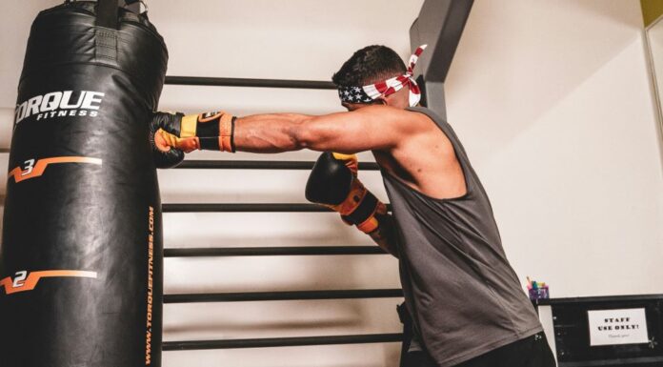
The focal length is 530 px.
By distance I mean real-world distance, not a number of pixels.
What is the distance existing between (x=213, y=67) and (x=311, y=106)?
0.46 m

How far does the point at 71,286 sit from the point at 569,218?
2.20 meters

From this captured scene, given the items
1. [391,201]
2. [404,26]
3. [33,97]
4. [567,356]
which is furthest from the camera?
[404,26]

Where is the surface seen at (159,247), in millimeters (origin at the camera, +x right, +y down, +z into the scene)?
(-445, 165, 1385)

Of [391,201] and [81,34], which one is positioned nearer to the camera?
[81,34]

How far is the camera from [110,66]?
1.34 m

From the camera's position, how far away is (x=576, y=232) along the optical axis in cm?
256

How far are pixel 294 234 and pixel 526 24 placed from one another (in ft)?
5.27

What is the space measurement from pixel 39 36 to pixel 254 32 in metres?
1.17

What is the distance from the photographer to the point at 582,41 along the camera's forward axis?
2.77 m

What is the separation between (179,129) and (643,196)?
2.31 metres

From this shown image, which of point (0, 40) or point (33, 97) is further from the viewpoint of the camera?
point (0, 40)

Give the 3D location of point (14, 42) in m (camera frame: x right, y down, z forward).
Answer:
(-1.35, -0.60, 2.28)

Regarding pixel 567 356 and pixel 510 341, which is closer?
pixel 510 341

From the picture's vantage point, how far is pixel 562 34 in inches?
109

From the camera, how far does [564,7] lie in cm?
280

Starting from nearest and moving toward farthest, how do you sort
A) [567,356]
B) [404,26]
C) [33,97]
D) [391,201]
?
[33,97] < [391,201] < [567,356] < [404,26]

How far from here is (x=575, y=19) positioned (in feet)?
9.16

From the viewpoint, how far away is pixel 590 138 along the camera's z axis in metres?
2.67

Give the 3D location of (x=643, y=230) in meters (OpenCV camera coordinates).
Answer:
(1.53, 0.23, 2.62)

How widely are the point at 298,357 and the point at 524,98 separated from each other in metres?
1.63

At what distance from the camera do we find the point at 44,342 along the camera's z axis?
114 centimetres

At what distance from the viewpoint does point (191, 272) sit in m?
2.17
